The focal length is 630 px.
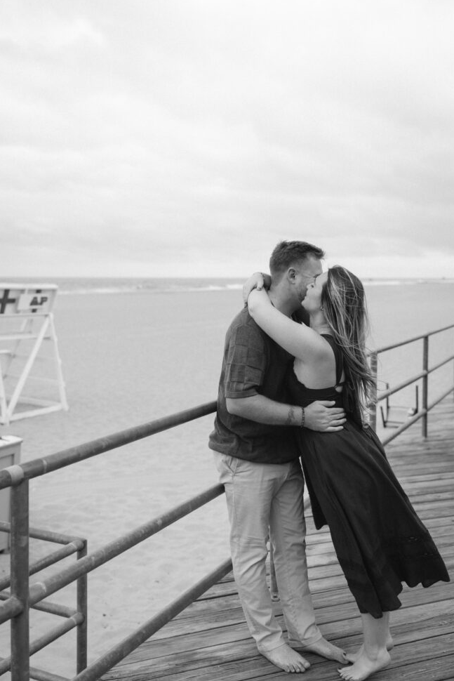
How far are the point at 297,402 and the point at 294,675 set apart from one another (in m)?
0.97

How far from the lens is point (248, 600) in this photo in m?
2.29

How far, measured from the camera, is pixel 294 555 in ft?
7.93

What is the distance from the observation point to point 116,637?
3762mm

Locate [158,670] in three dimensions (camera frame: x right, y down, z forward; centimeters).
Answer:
(-24, 116, 223)

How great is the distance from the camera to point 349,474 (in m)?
2.11

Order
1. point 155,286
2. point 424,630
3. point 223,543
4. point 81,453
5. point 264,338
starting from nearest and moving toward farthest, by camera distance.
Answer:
point 81,453, point 264,338, point 424,630, point 223,543, point 155,286

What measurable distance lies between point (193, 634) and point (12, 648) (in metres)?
1.02

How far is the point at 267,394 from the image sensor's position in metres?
2.20

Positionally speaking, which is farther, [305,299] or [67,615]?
[67,615]

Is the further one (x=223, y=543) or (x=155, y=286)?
(x=155, y=286)

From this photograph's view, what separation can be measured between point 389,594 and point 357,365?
77 cm

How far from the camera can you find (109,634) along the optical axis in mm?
3782

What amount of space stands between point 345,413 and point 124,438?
76 cm

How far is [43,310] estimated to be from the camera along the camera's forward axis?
31.8 feet

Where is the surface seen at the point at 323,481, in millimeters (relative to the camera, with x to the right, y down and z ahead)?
(326, 477, 2144)

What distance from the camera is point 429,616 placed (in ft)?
8.67

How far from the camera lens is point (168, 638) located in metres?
2.45

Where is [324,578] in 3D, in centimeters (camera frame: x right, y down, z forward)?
(47, 114, 303)

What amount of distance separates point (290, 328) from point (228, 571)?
140 cm

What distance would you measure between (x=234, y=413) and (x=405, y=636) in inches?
46.9

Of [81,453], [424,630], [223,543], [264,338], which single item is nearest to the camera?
[81,453]

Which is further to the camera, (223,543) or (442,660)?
(223,543)
